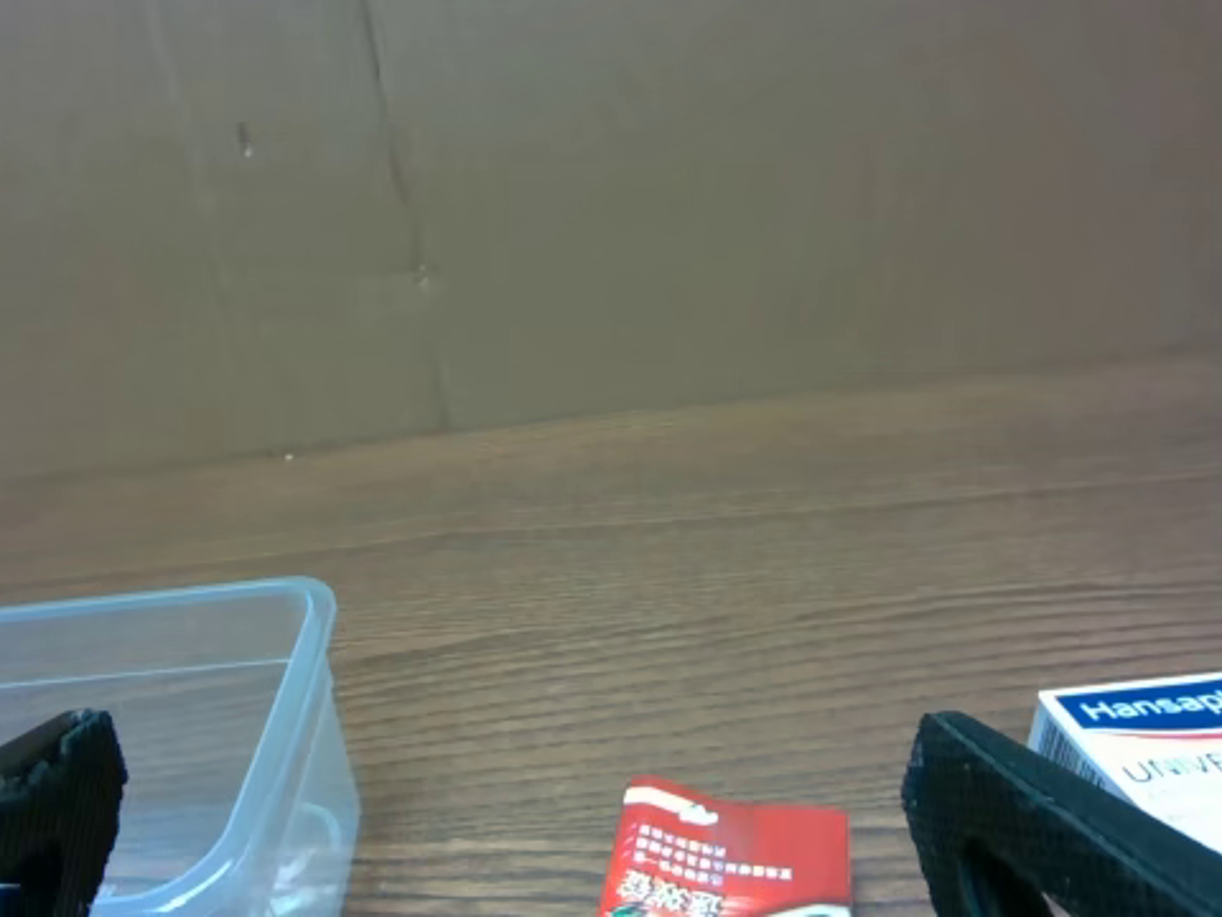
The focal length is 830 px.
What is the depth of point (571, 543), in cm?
48.0
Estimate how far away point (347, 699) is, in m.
0.390
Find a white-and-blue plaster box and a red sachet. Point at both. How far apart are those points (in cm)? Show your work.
White-and-blue plaster box: at (1197, 762), depth ≈ 24.6 cm
Red sachet: at (729, 862), depth ≈ 25.0 cm
Offset in the image plane ≈ 14.4 cm
Depth offset = 25.0 - 24.6 = 0.4 cm
Distance = sqrt(offset in the image plane^2 + depth offset^2) = sqrt(14.4^2 + 0.4^2) = 14.4 cm
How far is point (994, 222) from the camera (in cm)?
55.0
